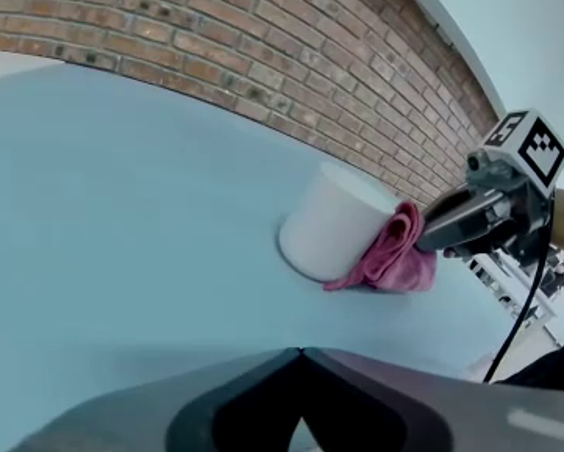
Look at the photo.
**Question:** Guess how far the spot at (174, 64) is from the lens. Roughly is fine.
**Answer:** about 55 centimetres

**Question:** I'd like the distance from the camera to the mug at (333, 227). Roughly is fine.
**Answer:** about 18 centimetres

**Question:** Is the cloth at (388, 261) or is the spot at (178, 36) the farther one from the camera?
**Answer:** the spot at (178, 36)

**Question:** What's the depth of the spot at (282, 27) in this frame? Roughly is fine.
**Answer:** about 55 centimetres

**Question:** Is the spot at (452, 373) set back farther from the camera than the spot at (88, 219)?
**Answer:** yes

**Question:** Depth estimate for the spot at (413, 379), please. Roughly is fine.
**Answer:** about 7 centimetres

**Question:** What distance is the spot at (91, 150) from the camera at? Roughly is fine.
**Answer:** about 21 centimetres

